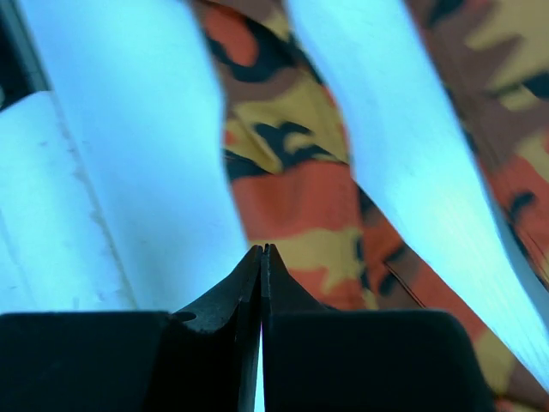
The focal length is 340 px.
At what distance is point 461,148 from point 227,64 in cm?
19.8

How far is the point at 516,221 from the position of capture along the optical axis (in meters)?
0.25

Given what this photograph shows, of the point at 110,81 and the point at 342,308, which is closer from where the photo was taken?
the point at 342,308

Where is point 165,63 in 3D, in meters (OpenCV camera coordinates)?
(-0.099, -0.128, 0.299)

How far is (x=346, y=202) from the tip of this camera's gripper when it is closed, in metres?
0.11

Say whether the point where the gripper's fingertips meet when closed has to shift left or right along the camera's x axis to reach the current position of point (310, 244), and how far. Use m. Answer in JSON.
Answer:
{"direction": "right", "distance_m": 0.028}

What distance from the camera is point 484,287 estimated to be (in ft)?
0.84

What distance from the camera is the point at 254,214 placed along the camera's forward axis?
0.25 m

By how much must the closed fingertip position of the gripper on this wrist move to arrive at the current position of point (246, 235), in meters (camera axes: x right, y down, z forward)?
(-0.017, 0.001, 0.106)

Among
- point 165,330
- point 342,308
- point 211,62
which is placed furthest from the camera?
point 211,62

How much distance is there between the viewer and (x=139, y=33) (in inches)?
11.97

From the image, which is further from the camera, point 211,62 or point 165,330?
point 211,62

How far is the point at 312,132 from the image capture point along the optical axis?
0.25 m

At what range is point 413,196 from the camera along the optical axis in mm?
264

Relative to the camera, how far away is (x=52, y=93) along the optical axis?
31.7 centimetres

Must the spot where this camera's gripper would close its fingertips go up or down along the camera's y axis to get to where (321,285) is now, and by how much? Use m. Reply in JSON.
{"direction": "down", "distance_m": 0.034}

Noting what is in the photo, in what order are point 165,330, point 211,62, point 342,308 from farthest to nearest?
point 211,62 > point 342,308 > point 165,330

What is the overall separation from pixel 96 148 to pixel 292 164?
0.19m

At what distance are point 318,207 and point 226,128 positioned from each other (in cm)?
10.3

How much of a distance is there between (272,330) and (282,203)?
0.21m

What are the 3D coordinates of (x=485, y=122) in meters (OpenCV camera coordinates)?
(0.160, -0.066, 0.256)

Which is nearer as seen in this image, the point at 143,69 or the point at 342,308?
the point at 342,308

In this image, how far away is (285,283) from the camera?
0.10m

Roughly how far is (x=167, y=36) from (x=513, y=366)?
0.39 metres

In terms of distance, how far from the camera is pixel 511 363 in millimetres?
249

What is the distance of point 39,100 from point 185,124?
151 millimetres

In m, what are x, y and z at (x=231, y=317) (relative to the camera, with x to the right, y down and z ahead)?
(-0.010, 0.023, 0.072)
